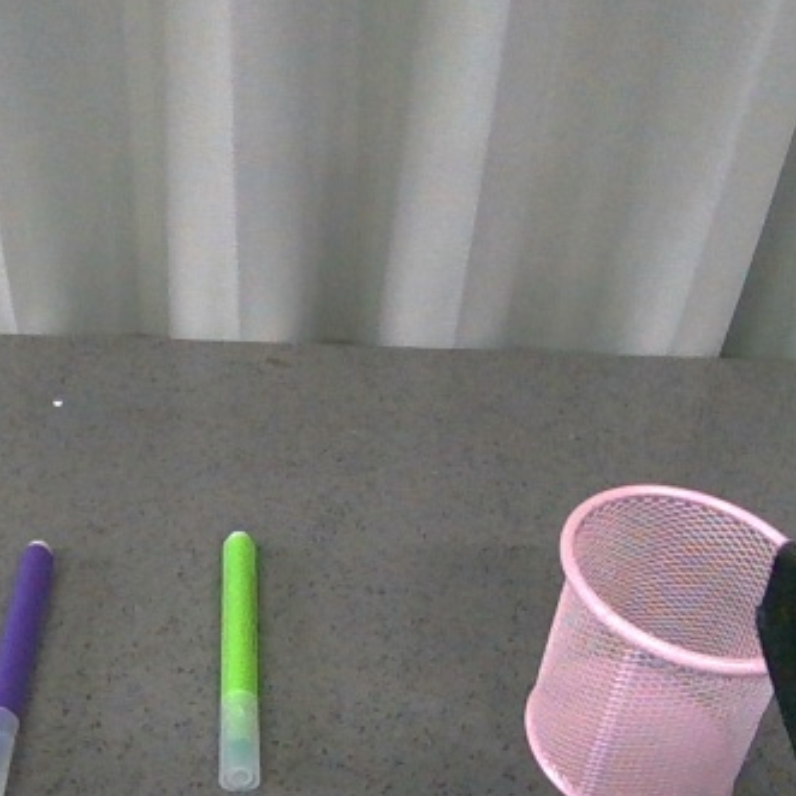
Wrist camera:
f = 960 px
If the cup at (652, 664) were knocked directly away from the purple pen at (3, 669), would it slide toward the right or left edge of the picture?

Right.

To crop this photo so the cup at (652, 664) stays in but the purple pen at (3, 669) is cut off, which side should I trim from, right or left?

Left.

